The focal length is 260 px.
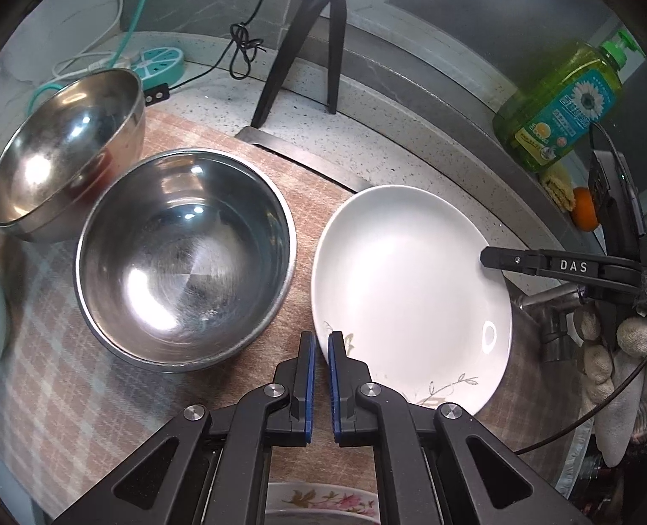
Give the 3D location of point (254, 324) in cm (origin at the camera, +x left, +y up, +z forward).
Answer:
(2.8, -2.6, 10.2)

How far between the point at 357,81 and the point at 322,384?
1.050ft

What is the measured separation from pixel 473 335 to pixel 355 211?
0.144 meters

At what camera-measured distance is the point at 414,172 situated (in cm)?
29.5

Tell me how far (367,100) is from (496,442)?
33.0 centimetres

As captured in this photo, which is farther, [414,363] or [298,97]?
[298,97]

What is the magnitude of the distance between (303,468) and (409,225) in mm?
192

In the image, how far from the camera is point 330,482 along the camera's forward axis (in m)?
0.127

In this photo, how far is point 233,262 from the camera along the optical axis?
14.5 centimetres

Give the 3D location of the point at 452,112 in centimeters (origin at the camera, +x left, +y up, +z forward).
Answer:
(-15.3, 18.0, 24.4)

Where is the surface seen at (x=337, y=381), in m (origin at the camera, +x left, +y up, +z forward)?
(-0.005, -0.041, 0.084)

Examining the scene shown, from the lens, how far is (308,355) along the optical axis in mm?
97

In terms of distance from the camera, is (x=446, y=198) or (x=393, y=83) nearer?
(x=393, y=83)

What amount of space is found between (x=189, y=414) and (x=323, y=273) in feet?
0.347

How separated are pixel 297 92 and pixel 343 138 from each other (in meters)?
0.098

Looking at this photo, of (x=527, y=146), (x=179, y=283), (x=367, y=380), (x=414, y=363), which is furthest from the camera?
(x=527, y=146)

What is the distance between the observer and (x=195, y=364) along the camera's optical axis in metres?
0.087

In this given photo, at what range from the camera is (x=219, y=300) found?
138 millimetres

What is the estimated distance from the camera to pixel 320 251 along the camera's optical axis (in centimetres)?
14.6

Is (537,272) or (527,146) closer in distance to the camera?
(537,272)

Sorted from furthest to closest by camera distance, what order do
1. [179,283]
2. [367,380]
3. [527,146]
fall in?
[527,146], [179,283], [367,380]

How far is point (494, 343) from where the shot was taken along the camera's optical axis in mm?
177

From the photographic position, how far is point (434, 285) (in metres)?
0.192
